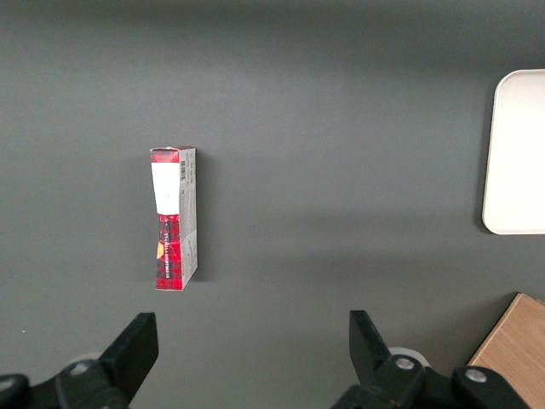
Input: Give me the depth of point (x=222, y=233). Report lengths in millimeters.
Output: Looking through the camera, point (x=222, y=233) is about 560 mm away.
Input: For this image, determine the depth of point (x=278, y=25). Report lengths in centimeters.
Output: Along the camera's viewing axis, point (x=278, y=25) is 49.8 cm out.
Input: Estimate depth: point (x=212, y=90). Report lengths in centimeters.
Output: In camera coordinates, point (x=212, y=90) has a depth of 51.4 cm.
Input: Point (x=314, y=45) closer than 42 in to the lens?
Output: yes
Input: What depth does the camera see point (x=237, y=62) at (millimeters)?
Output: In camera coordinates, point (x=237, y=62) has a depth of 507 mm.
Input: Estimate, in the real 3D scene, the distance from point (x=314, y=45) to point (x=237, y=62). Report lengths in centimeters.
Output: The actual distance between point (x=314, y=45) and point (x=237, y=62) is close to 12.1 cm.
